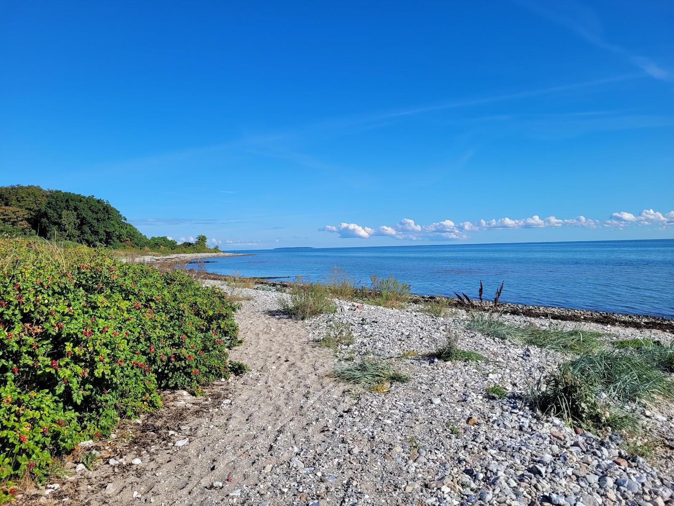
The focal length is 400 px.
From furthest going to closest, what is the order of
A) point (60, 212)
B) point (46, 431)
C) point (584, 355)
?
point (60, 212) > point (584, 355) > point (46, 431)

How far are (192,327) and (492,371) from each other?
520cm

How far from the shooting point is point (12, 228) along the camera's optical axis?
3322 cm

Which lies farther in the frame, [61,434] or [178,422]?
[178,422]

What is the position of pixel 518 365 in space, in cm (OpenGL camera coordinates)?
(344, -214, -757)

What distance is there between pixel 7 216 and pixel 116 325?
59090 mm

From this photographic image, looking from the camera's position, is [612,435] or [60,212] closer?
[612,435]

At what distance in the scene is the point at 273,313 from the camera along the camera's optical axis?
13.2 meters

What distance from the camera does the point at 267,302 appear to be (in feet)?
50.2

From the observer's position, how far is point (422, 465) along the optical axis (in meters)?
4.21

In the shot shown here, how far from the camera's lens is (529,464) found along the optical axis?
422 cm

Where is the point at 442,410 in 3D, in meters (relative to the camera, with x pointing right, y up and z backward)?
(1.47, -2.19, -5.57)

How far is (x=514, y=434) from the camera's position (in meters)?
4.89

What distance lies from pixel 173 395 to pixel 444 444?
13.2ft

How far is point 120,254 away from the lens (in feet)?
71.8

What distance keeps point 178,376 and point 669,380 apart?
7983 millimetres

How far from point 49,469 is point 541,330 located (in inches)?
442

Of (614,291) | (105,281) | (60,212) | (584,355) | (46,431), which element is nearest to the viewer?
(46,431)

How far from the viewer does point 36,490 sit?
11.8 feet

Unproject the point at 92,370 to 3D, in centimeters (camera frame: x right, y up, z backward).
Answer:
(-243, -117, -397)

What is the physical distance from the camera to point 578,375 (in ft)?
18.9

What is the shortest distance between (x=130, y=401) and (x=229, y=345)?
13.4 ft
